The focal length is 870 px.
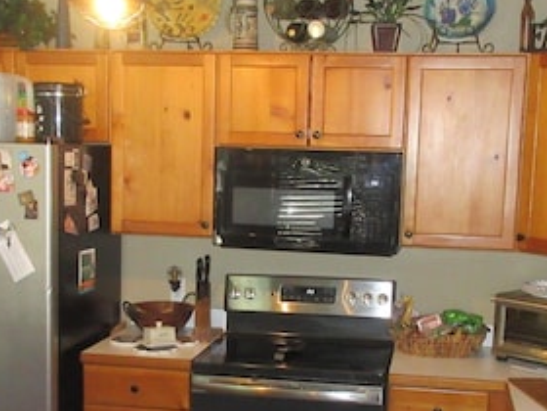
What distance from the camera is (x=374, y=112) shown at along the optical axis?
3378 millimetres

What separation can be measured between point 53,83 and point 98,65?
0.21m

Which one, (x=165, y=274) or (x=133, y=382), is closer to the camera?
(x=133, y=382)

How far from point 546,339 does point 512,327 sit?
0.15 meters

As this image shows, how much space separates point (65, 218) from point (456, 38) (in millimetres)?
1658

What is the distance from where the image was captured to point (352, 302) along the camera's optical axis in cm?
363

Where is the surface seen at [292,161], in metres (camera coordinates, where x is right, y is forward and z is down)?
(0.07, 3.39, -0.17)

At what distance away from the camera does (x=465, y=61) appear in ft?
10.9

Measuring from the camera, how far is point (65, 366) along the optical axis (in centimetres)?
329

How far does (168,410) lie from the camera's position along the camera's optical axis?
327 centimetres

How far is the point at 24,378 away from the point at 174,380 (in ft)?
1.86

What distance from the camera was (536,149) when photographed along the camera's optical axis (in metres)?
3.25

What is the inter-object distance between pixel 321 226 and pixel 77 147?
3.21 feet

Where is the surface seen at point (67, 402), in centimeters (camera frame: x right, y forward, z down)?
(-80, 332, 77)

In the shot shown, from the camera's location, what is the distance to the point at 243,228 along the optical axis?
11.3ft

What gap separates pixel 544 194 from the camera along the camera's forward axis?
3211 mm

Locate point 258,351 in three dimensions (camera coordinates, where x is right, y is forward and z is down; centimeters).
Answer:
(-6, 342, 58)

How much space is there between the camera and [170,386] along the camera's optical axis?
3267mm

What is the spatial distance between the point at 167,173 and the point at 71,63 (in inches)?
22.9
